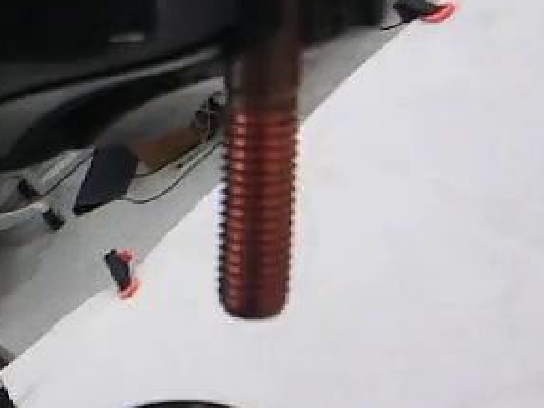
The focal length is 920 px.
- delta depth the spot at pixel <212, 291> vs the spot at pixel <520, 352> (cm)? Return JSON.
- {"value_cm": 17.1}
- Which one is more distant from the lens: the spot at pixel <516, 27> or the spot at pixel <240, 199>? Return JSON.
- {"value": "spot at pixel <516, 27>"}
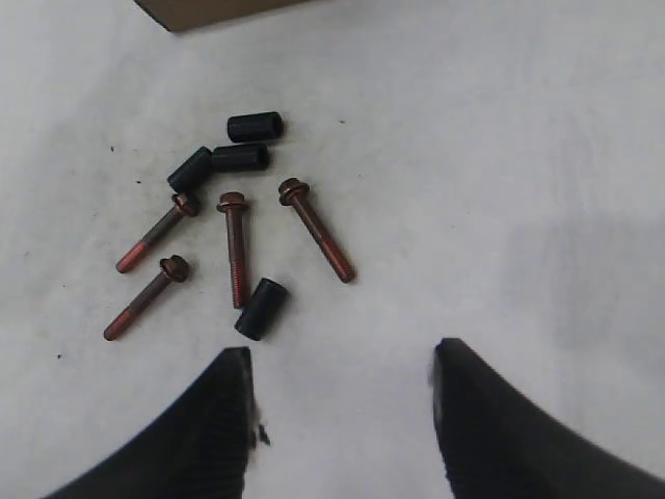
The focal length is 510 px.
- delta depth the spot at pixel <20, 60> vs the spot at pixel <243, 304> (cm)? Return JSON.
- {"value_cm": 14.1}
- Which one is more distant from the lens: the spot at pixel <399, 385> or the spot at pixel <308, 37>? Return JSON.
- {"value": "spot at pixel <308, 37>"}
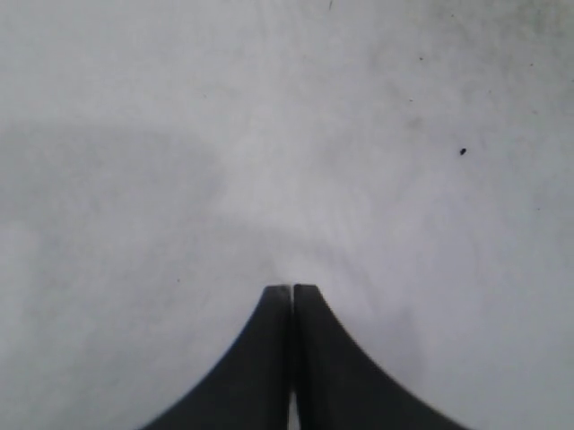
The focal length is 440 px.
- delta depth the spot at pixel <378, 181> vs the spot at pixel <86, 263> (cm)? Return JSON.
- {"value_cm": 5.0}
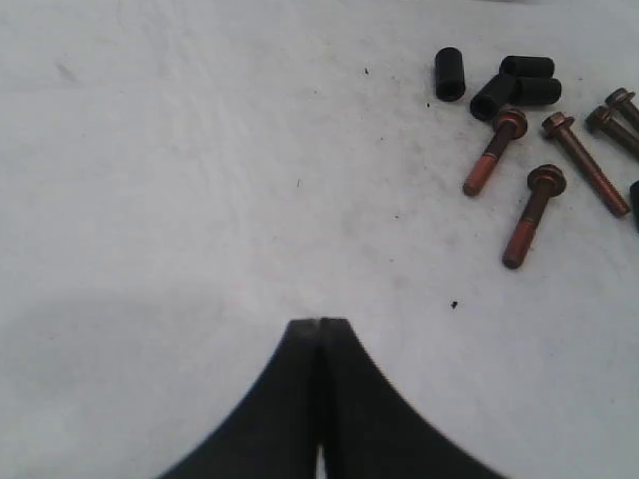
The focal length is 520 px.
- delta depth the spot at pixel <541, 201> vs the spot at pixel <527, 467> (cm)? Return JSON.
- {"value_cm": 7.3}
